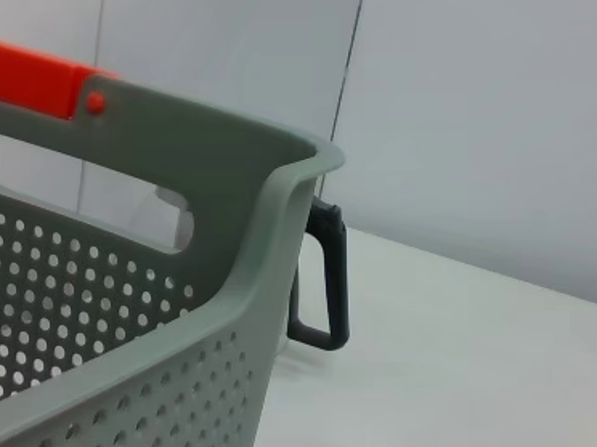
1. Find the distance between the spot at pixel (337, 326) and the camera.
61.8 cm.
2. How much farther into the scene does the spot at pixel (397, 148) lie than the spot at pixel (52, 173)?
36.0 cm.
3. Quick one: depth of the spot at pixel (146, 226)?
72.9 cm.
